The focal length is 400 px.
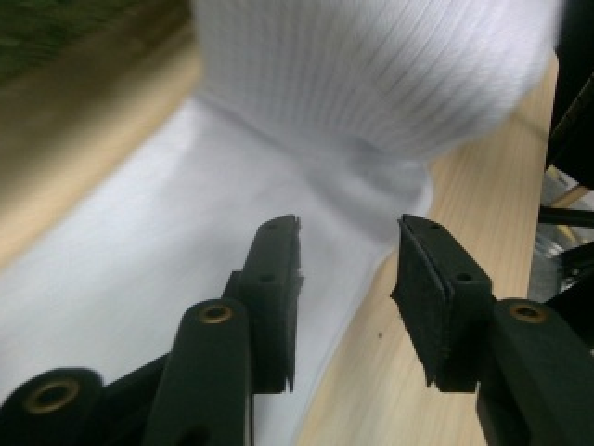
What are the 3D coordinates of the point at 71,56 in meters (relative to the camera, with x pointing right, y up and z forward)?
(-0.073, 0.054, 0.132)

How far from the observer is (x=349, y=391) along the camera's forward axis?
125 millimetres

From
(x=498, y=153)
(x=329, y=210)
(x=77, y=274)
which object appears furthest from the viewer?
(x=498, y=153)

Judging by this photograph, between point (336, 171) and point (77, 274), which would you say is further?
point (336, 171)

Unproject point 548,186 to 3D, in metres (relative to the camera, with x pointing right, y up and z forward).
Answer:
(0.902, 0.130, 1.404)

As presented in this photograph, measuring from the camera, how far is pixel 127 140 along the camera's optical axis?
12.8 cm

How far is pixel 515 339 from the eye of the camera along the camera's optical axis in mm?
61

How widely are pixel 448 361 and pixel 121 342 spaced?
0.080m

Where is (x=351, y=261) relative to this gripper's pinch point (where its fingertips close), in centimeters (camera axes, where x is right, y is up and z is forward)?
(0.6, -0.6, 3.2)

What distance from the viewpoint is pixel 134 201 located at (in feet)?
0.398

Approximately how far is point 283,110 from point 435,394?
4.37 inches

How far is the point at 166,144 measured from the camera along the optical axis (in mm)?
134

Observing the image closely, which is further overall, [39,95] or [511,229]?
[511,229]

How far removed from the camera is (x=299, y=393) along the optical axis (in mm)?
117

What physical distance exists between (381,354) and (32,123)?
12.9 cm

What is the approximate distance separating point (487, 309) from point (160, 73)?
13.0 centimetres

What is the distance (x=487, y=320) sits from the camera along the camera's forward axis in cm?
7.1

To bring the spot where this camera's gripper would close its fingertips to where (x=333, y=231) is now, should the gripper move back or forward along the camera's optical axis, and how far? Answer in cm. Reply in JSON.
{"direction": "forward", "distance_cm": 3.4}

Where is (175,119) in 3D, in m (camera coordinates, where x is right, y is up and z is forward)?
(-0.041, 0.035, 0.139)

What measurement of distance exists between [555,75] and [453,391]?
300mm

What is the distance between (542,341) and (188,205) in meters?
0.102

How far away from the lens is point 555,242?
1.280 m

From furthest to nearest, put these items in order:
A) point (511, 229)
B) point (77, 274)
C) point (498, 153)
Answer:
1. point (498, 153)
2. point (511, 229)
3. point (77, 274)

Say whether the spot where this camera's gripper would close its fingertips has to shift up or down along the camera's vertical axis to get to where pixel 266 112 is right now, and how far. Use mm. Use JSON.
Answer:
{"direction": "up", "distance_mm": 46}

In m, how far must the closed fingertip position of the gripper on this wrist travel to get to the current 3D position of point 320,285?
0.027

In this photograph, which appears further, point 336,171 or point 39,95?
point 336,171

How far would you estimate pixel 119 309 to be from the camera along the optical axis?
0.355 feet
